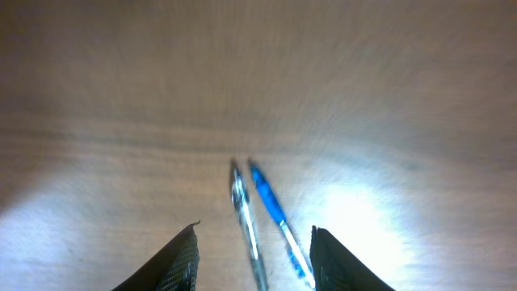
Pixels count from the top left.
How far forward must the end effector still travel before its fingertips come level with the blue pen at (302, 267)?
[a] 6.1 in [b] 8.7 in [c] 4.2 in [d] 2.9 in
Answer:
[c]
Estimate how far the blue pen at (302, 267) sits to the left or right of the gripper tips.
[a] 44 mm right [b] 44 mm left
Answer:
[a]
